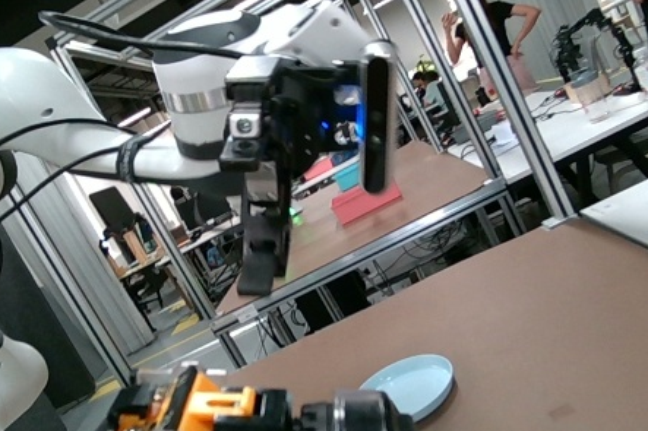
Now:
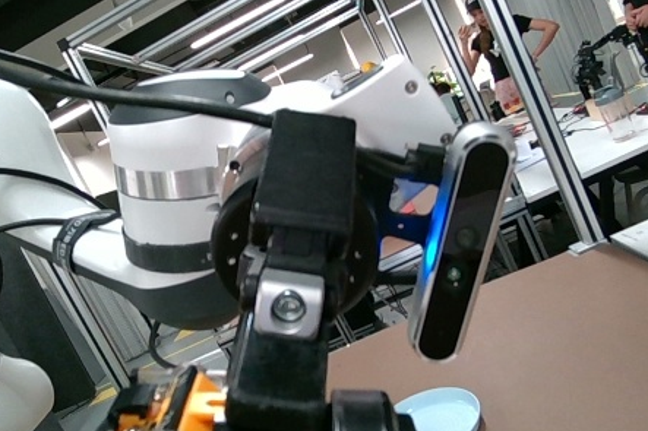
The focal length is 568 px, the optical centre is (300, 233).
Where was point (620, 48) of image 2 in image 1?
[597, 32]
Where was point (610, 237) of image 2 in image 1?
[580, 212]
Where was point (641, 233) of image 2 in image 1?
[608, 206]
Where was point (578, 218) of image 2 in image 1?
[549, 195]
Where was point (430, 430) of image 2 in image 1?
[408, 394]
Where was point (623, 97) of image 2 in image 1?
[598, 79]
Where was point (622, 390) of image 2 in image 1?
[580, 348]
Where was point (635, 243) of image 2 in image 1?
[602, 216]
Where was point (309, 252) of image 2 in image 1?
moved
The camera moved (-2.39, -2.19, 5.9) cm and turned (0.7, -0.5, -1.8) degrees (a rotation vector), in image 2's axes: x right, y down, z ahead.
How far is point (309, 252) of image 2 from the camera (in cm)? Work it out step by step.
Same point in image 1: it moved, so can't triangulate
Estimated depth ~ 15.1 cm
